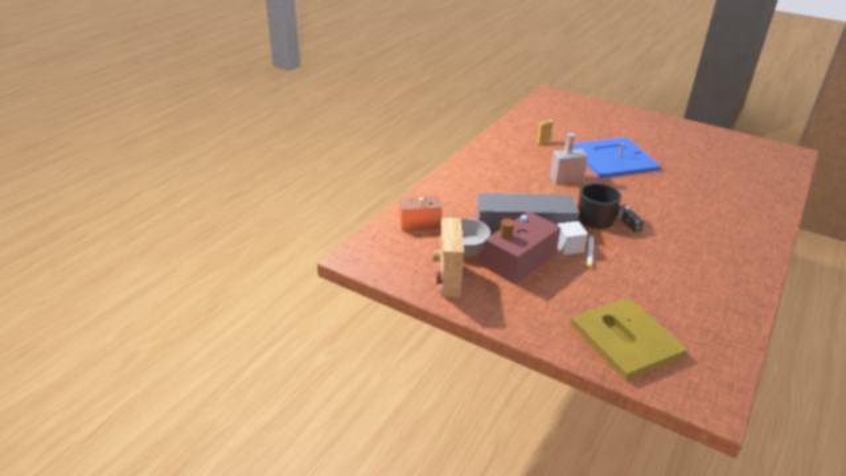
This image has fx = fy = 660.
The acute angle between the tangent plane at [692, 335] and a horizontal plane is 0°.
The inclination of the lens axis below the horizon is 35°.
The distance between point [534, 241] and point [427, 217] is 0.21 meters.
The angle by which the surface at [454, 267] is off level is 90°.
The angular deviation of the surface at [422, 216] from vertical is 0°.
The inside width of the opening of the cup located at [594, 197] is 0.07 meters.
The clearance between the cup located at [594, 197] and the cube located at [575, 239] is 0.05 meters.
